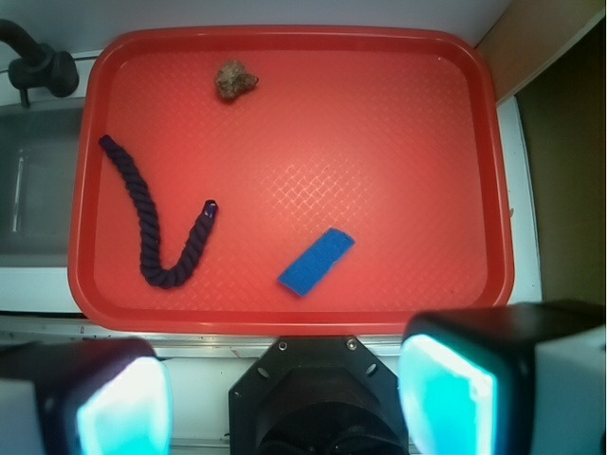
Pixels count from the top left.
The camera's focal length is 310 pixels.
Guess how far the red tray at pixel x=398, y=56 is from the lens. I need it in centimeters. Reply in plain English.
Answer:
The red tray at pixel x=398, y=56 is at a depth of 30.9 cm.
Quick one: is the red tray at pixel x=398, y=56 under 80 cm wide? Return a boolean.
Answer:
True
